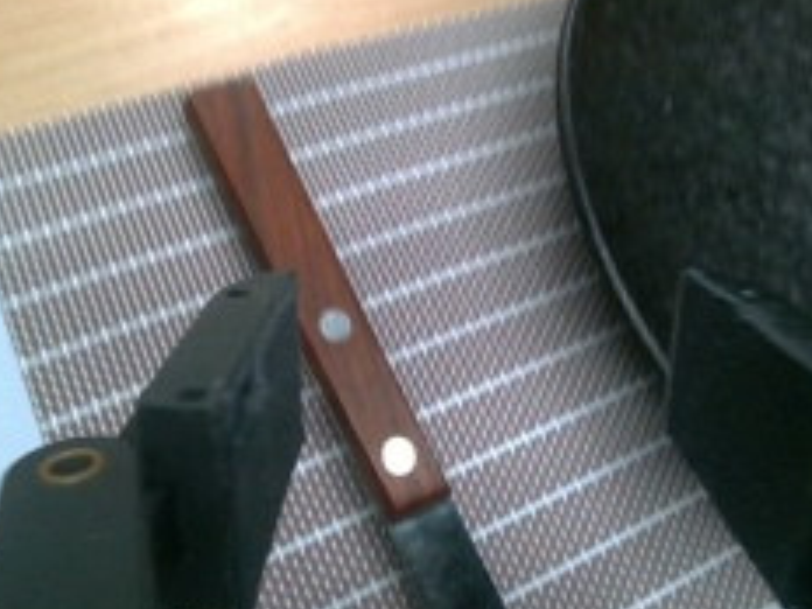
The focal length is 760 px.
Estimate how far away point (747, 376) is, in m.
0.085
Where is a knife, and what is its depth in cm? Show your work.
Position in the image: (344, 355)
Endpoints: (343, 431), (403, 402)
Apparent size = sqrt((403 - 343)^2 + (431 - 402)^2) = 67 px
Actual size ≈ 1.2 cm
Depth = focal length * actual size / apparent size = 760 * 1.2 / 67 = 13.6 cm
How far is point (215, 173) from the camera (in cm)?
16.0
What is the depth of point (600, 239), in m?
0.146
